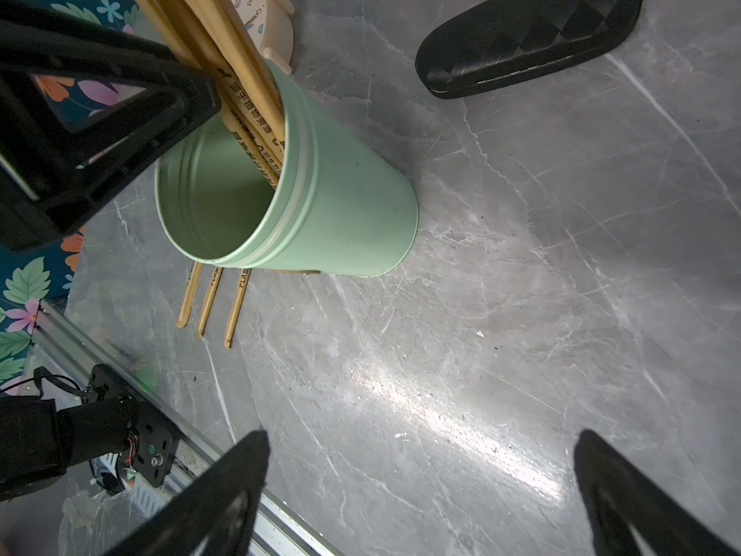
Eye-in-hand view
How far does the black case located at x=510, y=41 lie from the point of view of this shot?
~22.8 cm.
how much do we shift the wrist sideways to center the fingers on the black case located at x=510, y=41
7.0 cm right.
vertical offset of the black case located at x=510, y=41 from the tool axis in the tool frame?
12.6 cm up.
